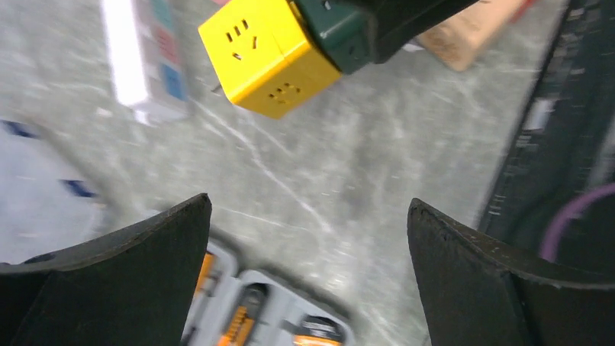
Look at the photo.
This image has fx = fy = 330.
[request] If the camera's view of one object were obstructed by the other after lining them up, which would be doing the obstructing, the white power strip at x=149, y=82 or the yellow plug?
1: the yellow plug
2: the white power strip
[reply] 1
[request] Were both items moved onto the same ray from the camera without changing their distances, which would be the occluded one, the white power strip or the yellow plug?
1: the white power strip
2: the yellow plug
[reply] 1
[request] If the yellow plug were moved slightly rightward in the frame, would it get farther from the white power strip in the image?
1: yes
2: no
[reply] 1
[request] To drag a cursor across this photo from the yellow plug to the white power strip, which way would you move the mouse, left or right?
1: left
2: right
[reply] 1
